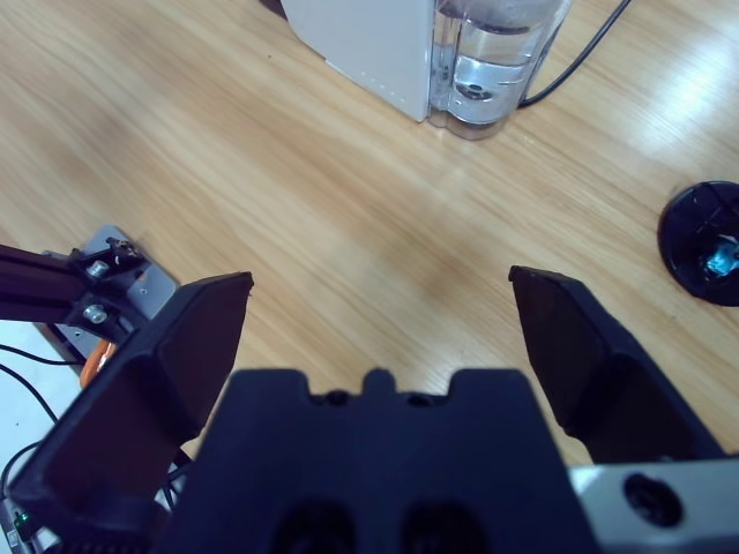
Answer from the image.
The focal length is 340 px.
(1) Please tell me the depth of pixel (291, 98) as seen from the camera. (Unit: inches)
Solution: The depth is 14.0 inches.
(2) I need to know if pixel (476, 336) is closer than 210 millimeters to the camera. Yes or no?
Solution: no
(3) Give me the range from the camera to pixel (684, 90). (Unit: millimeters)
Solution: Close to 315 millimeters.
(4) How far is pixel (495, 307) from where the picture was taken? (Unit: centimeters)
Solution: Approximately 30.4 centimeters.
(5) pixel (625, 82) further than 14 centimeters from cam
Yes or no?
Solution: yes
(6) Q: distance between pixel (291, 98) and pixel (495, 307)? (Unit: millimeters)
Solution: Straight line: 294 millimeters.
